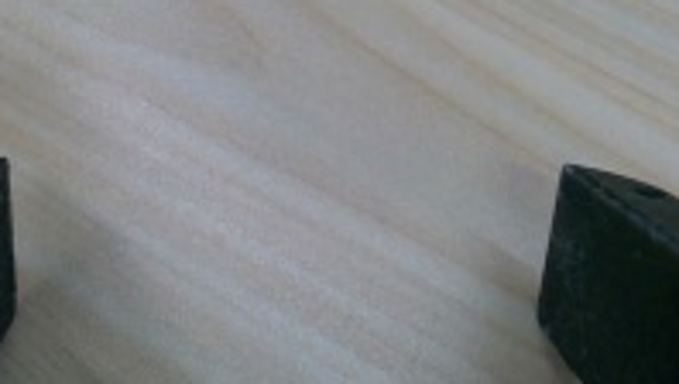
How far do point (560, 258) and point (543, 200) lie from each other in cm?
3.0

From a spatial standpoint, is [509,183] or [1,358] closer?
[1,358]

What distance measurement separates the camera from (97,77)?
0.396 ft

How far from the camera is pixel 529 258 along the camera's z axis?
0.119 metres

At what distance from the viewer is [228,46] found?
12.7 centimetres

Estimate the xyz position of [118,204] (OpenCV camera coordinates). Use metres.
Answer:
(-0.034, 0.002, 0.112)

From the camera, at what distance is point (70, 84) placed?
120 millimetres

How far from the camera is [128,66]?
0.123 meters

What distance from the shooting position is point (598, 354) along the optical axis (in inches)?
3.53

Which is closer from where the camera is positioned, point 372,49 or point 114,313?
point 114,313

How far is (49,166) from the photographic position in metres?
0.112

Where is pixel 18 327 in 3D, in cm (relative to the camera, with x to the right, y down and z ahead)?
(-4.6, 2.0, 10.1)

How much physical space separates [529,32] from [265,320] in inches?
2.79

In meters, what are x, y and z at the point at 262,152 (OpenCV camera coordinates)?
(-0.013, -0.006, 0.120)

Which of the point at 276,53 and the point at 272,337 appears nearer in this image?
the point at 272,337

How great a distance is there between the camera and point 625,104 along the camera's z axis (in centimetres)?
13.4

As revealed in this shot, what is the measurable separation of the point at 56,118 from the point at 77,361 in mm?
40

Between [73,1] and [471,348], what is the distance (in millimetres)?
88

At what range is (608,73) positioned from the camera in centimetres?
13.7

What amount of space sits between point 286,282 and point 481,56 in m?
0.054

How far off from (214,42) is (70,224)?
41 mm
